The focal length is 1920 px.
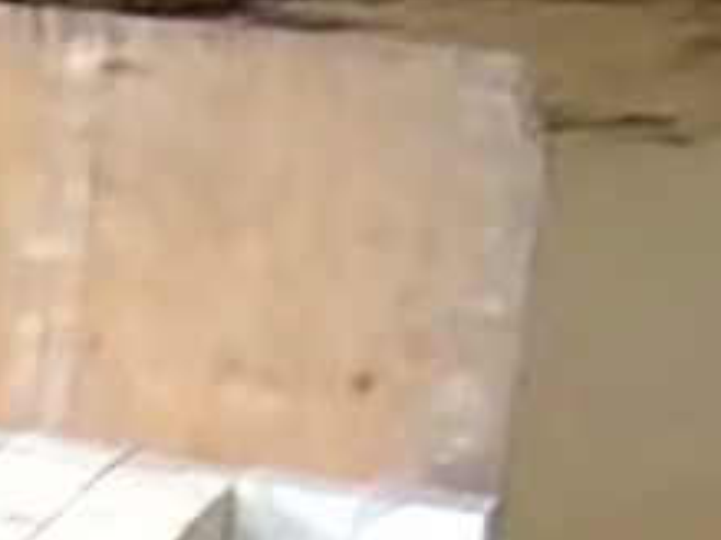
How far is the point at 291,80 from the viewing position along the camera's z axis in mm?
1677

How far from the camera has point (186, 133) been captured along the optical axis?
1.690 m

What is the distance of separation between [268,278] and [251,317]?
0.038 metres

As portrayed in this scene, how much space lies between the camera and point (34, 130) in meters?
1.699

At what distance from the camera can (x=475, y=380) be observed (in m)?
1.657

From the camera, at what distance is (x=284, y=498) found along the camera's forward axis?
1.665 m

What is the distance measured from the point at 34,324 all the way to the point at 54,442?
11.2cm

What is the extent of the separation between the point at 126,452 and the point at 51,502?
0.412ft

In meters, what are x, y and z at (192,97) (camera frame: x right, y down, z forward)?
(-0.147, -0.152, 1.693)

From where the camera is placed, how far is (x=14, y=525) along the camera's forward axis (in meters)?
1.501

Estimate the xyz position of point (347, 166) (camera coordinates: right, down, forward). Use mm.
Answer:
(-12, -89, 1676)

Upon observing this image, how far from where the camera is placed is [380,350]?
5.500 ft

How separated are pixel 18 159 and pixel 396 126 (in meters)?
0.339

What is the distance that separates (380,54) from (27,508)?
489 millimetres

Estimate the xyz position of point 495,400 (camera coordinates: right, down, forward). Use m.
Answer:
(0.112, 0.110, 1.657)

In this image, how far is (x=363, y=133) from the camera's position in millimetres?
1673

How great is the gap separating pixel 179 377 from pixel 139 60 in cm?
28.2

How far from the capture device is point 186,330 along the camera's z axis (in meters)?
1.700
